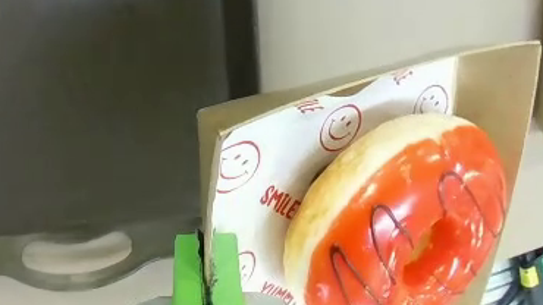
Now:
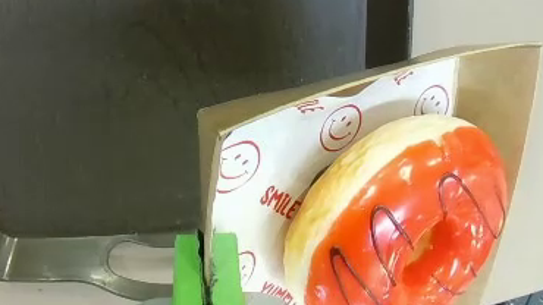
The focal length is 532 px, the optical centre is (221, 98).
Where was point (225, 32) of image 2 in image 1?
[101, 59]
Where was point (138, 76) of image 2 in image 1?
[33, 99]
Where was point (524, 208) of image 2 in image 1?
hidden
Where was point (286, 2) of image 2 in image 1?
[151, 30]
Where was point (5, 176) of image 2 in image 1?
out of view
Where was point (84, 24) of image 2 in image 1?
out of view
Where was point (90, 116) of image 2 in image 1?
out of view
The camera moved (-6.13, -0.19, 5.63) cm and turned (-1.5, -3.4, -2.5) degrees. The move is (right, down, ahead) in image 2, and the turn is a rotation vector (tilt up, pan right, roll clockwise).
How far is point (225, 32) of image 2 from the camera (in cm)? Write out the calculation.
Match in image 1: (101, 59)
Lens distortion: small
Corrected for the turn = (101, 59) rotated by (1.5, 3.4, 2.5) degrees = (136, 41)
Shift in x = 136 - 225 = -89 px
Pixels from centre = 136 - 221 = -85 px
Depth = (focal length · move right - pixels from centre · move ahead) / shift = (532 · (-6.13) - (-85) · 5.63) / (-89) = (-3261.16 - (-478.55)) / (-89) = -2782.61 / (-89) = 31.3 cm
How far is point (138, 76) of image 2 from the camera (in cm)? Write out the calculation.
Match in image 1: (33, 99)
Lens distortion: too large to triangulate
Depth by eye ≈ 30.7 cm
